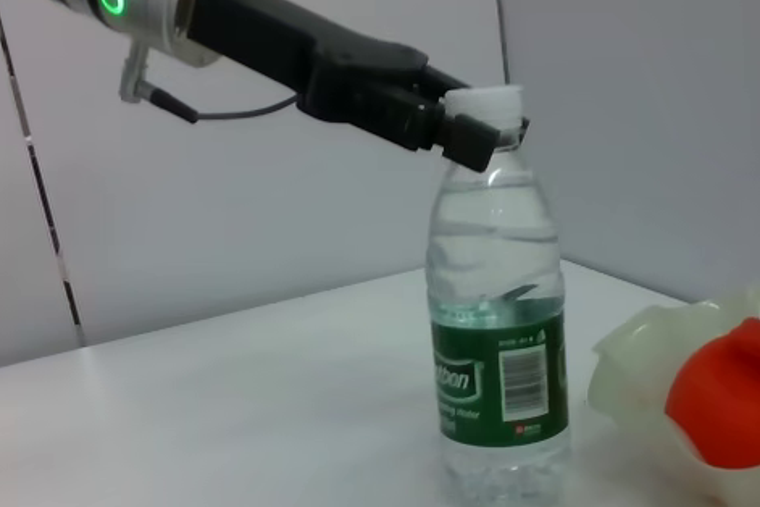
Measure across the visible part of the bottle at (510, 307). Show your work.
True span: about 5.8 cm
Edge pixels: (431, 315), (563, 303)
Span in pixels = sqrt((563 - 431)^2 + (315 - 303)^2) = 133 px
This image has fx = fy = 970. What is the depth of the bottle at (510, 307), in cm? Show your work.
Distance from the camera = focal length * true span / span in pixels = 970 * 5.8 / 133 = 42.3 cm
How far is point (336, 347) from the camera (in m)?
0.70
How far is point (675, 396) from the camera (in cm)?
45.2
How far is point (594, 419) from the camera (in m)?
0.54
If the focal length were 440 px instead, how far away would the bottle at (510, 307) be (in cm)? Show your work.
Distance from the camera = focal length * true span / span in pixels = 440 * 5.8 / 133 = 19.2 cm
